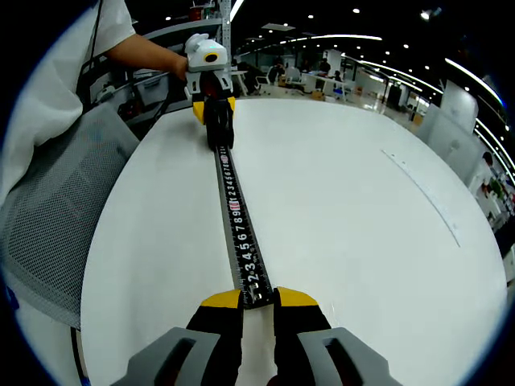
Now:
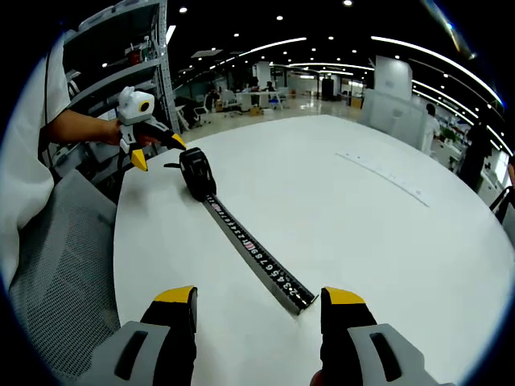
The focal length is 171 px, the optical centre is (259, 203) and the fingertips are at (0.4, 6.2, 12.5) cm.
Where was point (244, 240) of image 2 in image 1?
[232, 198]
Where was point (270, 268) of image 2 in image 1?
[243, 238]
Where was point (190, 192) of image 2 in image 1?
[207, 140]
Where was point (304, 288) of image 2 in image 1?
[266, 278]
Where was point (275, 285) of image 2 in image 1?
[236, 261]
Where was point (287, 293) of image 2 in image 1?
[245, 276]
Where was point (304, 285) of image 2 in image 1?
[268, 274]
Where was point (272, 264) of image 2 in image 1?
[247, 235]
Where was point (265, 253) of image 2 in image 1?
[246, 219]
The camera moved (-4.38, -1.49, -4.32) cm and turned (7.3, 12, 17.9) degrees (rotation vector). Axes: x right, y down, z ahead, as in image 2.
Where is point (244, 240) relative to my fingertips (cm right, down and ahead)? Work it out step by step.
In image 1: (232, 198)
Lens distortion: small
Corrected for the turn = (232, 198) rotated by (-7.3, -12, -17.9) degrees = (197, 235)
Shift in x = 197 - 244 = -47 px
Pixels from centre = 197 - 259 = -62 px
Depth = (focal length · move right - pixels from centre · move ahead) / shift = (171 · (-4.38) - (-62) · (-4.32)) / (-47) = (-748.98 - 267.84) / (-47) = -1016.82 / (-47) = 21.6 cm
Right of the camera = (x - centre x) · depth / focal length = (244 - 259) · 21.6 / 171 = -1.9 cm
Down from the camera = (y - centre y) · depth / focal length = (240 - 203) · 21.6 / 171 = 4.7 cm
From the fingertips = (right, down, depth) - fingertips = (-1.9, 4.7, 21.6) - (0.4, 6.2, 12.5) = (-2.3, -1.5, 9.1) cm
Between the fingers? no
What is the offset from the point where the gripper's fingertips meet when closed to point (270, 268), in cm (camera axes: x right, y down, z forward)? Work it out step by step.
In image 1: (243, 238)
Lens distortion: small
Corrected for the turn = (243, 238) rotated by (-7.3, -12, -17.9) degrees = (221, 272)
Shift in x = 221 - 270 = -49 px
Pixels from centre = 221 - 259 = -38 px
Depth = (focal length · move right - pixels from centre · move ahead) / shift = (171 · (-4.38) - (-38) · (-4.32)) / (-49) = (-748.98 - 164.16) / (-49) = -913.14 / (-49) = 18.6 cm
Right of the camera ≈ 1.3 cm
Down from the camera ≈ 7.4 cm
From the fingertips = (right, down, depth) - fingertips = (1.3, 7.4, 18.6) - (0.4, 6.2, 12.5) = (0.9, 1.2, 6.1) cm
Between the fingers? no
